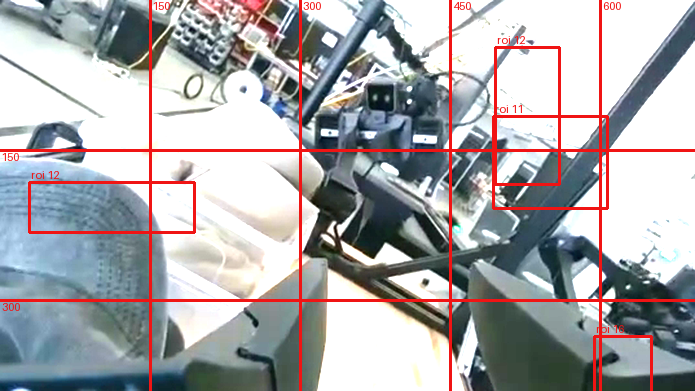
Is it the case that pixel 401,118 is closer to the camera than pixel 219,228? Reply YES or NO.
NO
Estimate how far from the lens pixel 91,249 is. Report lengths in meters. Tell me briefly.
Close to 0.248 m.
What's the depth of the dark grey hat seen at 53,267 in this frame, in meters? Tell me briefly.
Its depth is about 0.235 m.
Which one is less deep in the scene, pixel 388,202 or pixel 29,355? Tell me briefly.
Going with pixel 29,355.
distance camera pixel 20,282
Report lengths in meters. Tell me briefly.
Its depth is about 0.221 m.
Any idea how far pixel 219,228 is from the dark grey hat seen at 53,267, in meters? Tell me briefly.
Estimated: 0.188 m.
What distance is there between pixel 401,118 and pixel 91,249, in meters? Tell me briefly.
0.418 m or so.
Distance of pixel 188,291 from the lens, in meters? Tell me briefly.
Pixel 188,291 sits about 0.305 m away.
